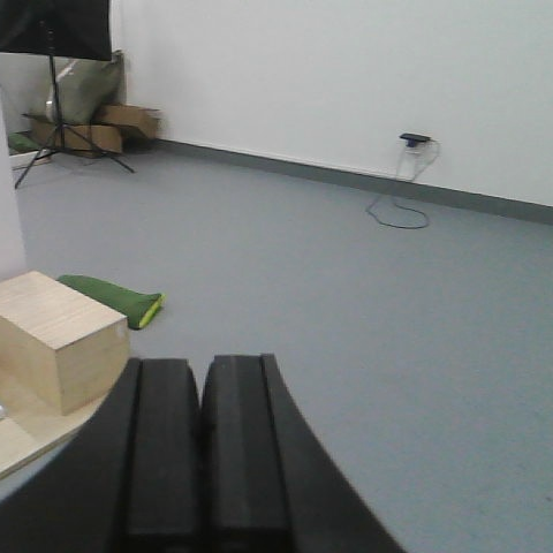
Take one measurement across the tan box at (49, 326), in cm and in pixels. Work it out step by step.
True span ≈ 29.6 cm
Edge pixels: (15, 376), (75, 291)
Span in pixels = √((75 − 15)² + (376 − 291)²) = 104 px
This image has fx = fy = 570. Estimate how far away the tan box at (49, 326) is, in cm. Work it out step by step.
Depth = focal length × true span / span in pixels = 570 × 29.6 / 104 = 162.2 cm
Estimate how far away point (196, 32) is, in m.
4.033
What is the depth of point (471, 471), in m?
1.367
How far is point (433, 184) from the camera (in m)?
3.247
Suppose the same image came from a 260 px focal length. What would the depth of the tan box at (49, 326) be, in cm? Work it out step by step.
Depth = focal length × true span / span in pixels = 260 × 29.6 / 104 = 74.0 cm
